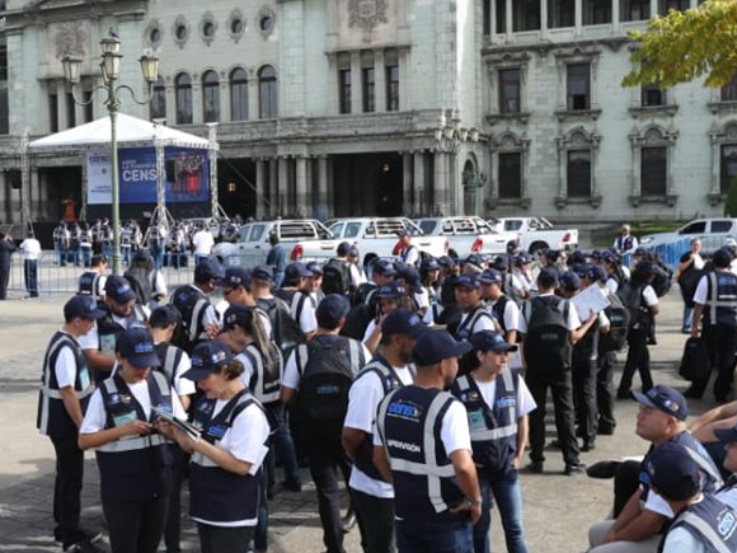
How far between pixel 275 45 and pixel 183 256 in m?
18.9

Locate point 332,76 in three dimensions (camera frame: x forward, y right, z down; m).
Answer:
(49.84, -1.79, -9.59)

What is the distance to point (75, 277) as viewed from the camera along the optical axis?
105ft

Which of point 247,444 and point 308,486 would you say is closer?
point 247,444

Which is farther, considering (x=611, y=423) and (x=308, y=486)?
(x=611, y=423)

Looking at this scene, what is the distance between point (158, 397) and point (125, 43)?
50.7 metres

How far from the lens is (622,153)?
1953 inches

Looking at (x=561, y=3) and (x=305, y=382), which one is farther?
(x=561, y=3)

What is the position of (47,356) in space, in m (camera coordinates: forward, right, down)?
(7.18, -2.28, 0.57)

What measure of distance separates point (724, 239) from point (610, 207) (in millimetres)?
17284

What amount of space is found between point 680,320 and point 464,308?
14.3 meters

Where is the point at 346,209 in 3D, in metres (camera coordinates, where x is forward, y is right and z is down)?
(53.43, -1.20, -3.46)

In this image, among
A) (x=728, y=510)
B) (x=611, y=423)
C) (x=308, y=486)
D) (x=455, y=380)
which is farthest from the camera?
(x=611, y=423)

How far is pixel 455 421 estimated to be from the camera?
5157 mm

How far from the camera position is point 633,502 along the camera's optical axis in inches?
233

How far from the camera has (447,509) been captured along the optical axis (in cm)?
511

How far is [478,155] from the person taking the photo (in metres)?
51.3

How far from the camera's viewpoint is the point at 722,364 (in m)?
12.8

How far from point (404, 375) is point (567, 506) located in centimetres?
291

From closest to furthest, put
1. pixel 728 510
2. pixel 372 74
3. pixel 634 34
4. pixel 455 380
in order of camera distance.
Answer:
pixel 728 510, pixel 455 380, pixel 634 34, pixel 372 74

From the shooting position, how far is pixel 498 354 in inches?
254

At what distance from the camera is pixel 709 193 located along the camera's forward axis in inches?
1891

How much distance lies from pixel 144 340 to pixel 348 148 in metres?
44.2
